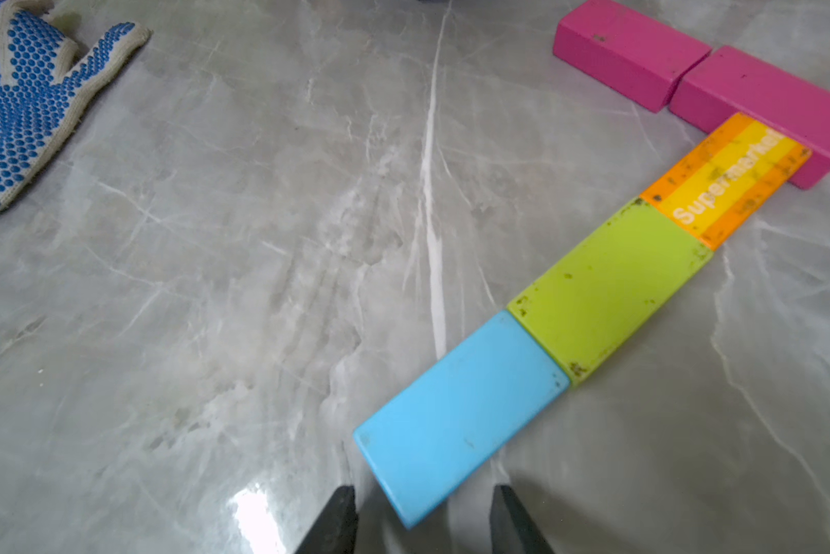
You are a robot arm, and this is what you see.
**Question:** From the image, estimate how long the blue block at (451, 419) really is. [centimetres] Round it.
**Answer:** 6 cm.

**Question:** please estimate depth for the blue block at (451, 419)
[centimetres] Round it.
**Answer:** 10 cm.

